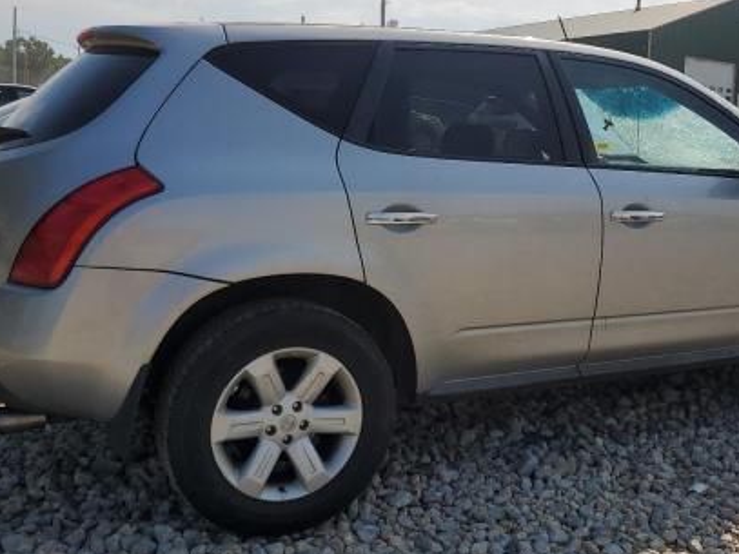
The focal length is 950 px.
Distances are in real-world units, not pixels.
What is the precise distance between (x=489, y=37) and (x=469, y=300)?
1.13 m

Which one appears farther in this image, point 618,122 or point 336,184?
point 618,122

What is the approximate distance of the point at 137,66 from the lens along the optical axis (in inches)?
131

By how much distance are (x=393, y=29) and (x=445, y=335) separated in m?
1.21

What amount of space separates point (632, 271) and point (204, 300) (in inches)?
69.2

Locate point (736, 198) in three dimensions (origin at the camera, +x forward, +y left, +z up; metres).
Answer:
(4.09, -1.61, 0.34)

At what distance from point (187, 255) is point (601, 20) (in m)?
44.6

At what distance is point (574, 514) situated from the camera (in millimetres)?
3571

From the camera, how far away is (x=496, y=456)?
4102 millimetres

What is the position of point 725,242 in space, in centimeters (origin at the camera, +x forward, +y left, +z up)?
(406, -155, 15)

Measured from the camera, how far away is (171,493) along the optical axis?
12.2ft

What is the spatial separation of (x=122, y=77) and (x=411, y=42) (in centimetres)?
109

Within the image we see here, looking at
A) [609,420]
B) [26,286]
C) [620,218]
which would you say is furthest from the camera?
[609,420]

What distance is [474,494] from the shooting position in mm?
3745

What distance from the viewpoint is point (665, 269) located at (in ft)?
12.9

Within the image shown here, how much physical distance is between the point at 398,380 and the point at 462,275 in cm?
47

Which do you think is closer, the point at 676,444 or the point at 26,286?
the point at 26,286

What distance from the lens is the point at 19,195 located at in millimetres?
3180

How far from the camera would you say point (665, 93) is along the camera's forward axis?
4147 mm

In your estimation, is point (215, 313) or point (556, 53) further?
point (556, 53)

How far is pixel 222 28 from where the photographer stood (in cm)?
343

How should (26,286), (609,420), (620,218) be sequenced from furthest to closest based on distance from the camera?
(609,420)
(620,218)
(26,286)

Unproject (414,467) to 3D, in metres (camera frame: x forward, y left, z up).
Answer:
(3.99, -0.19, -0.80)
